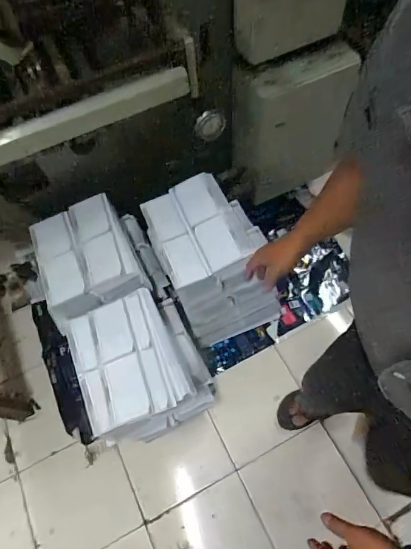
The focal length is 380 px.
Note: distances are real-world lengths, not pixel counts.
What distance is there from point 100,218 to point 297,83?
0.633m

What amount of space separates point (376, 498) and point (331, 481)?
11.8 cm

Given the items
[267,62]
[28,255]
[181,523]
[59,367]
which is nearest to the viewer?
[267,62]

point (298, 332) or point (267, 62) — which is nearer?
point (267, 62)

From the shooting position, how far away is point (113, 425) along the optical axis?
0.847 metres

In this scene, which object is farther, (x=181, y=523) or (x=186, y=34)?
(x=181, y=523)

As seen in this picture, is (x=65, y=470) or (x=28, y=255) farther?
(x=28, y=255)

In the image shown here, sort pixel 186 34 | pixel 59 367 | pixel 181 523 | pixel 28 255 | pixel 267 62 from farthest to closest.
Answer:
pixel 28 255 > pixel 59 367 > pixel 181 523 > pixel 267 62 > pixel 186 34

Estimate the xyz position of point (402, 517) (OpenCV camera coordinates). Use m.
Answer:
(0.516, 0.633, 0.994)

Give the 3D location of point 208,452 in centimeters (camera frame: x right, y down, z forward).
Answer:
(1.0, 53.4, 114.0)

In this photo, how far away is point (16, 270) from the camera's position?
1.397m

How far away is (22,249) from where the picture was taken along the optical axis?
4.573ft

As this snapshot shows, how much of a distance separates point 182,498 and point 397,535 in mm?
568

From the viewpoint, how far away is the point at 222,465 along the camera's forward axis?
1.117 metres

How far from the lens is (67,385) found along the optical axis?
123.4cm

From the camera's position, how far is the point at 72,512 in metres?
1.085

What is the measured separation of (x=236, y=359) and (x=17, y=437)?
0.704 metres

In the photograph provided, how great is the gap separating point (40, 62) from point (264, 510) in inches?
47.31

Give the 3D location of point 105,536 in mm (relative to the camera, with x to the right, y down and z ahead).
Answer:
(-278, 726, 1055)

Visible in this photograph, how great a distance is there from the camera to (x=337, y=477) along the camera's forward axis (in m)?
1.031

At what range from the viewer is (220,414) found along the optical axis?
1184 mm

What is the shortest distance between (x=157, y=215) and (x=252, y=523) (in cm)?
87.8

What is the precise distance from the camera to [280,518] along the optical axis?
101.9 centimetres
